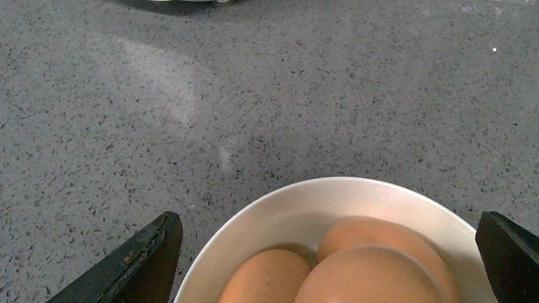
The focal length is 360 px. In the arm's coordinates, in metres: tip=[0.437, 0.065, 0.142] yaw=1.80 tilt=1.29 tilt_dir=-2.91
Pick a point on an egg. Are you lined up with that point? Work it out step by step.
Egg: pixel (367, 300)
Going straight down, the gripper lands at: (316, 267)
Gap right in the image ≈ 0.013 m
Gap up in the image ≈ -0.014 m
Image right, in the arm's axes = (cos(yaw), sin(yaw)) = (cos(1.80), sin(1.80)) = (-0.227, 0.974)
Image up, in the arm's axes = (-sin(yaw), cos(yaw)) = (-0.974, -0.227)
Move = gap right × image right + gap up × image up = 0.013 × (-0.227, 0.974) + (-0.014) × (-0.974, -0.227) = (0.011, 0.016) m
Target = tip + move = (0.437, 0.065) + (0.011, 0.016) = (0.448, 0.081) m
Distance to move = √(0.011² + 0.016²) = 0.019 m
Lined up (within 0.02 m)? 0.019 < 0.02, so yes
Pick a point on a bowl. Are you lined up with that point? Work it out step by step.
Bowl: pixel (293, 217)
Going straight down, the gripper lands at: (316, 267)
Gap right in the image ≈ -0.009 m
Gap up in the image ≈ 0.020 m
Image right, in the arm's axes = (cos(yaw), sin(yaw)) = (cos(1.80), sin(1.80)) = (-0.227, 0.974)
Image up, in the arm's axes = (-sin(yaw), cos(yaw)) = (-0.974, -0.227)
Move = gap right × image right + gap up × image up = -0.009 × (-0.227, 0.974) + 0.020 × (-0.974, -0.227) = (-0.017, -0.013) m
Target = tip + move = (0.437, 0.065) + (-0.017, -0.013) = (0.420, 0.052) m
Distance to move = √((-0.017)² + (-0.013)²) = 0.021 m
Lined up (within 0.02 m)? 0.021 ≥ 0.02, so no
